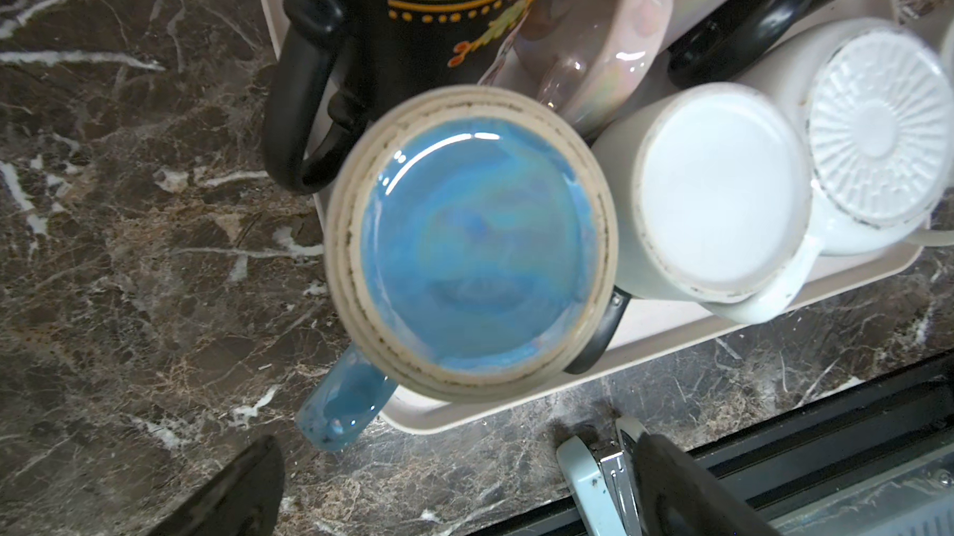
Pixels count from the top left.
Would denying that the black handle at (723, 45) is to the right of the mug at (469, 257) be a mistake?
yes
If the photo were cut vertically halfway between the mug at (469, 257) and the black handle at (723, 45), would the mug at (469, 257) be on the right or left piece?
left
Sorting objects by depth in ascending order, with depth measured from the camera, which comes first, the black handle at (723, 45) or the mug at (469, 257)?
the mug
